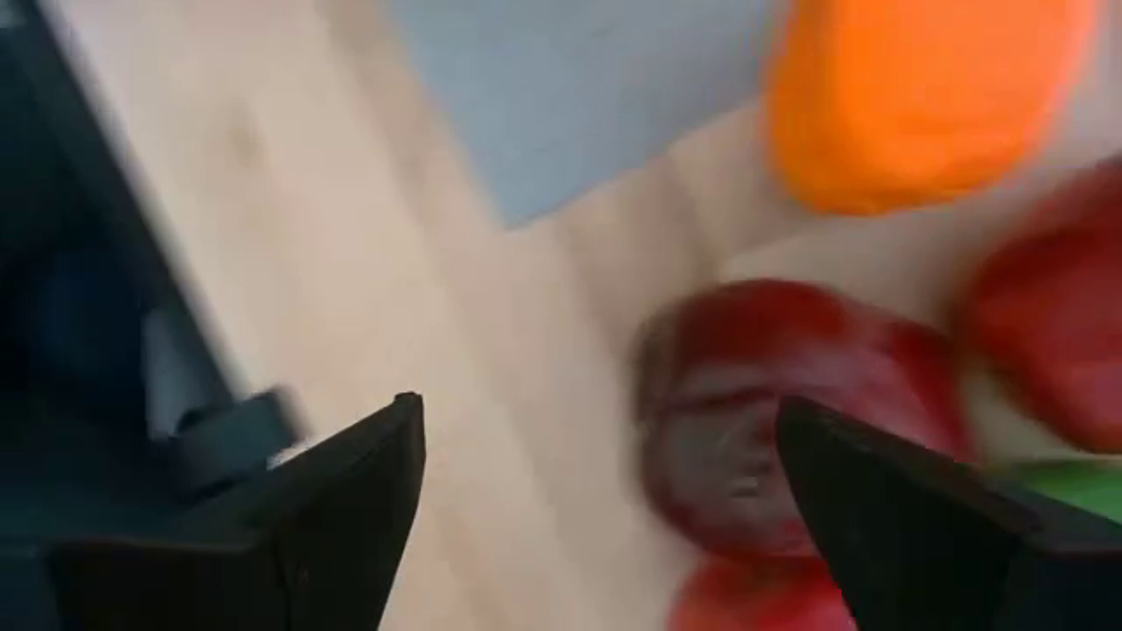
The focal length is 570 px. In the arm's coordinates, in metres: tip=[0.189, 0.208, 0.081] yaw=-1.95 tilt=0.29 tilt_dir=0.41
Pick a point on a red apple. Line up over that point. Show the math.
Red apple: at (765, 340)
Going straight down, the gripper lands at: (644, 330)
Error right in the image ≈ 0.034 m
Error up in the image ≈ 0.007 m
Image right, in the arm's axes = (cos(yaw), sin(yaw)) = (cos(-1.95), sin(-1.95)) = (-0.370, -0.929)
Image up, in the arm's axes = (-sin(yaw), cos(yaw)) = (0.929, -0.370)
Move = error right × image right + error up × image up = 0.034 × (-0.370, -0.929) + 0.007 × (0.929, -0.370) = (-0.006, -0.034) m
Target = tip + move = (0.189, 0.208) + (-0.006, -0.034) = (0.183, 0.174) m
Distance to move = √((-0.006)² + (-0.034)²) = 0.035 m
Lined up before moving (within 0.02 m)? 0.035 ≥ 0.02, so no
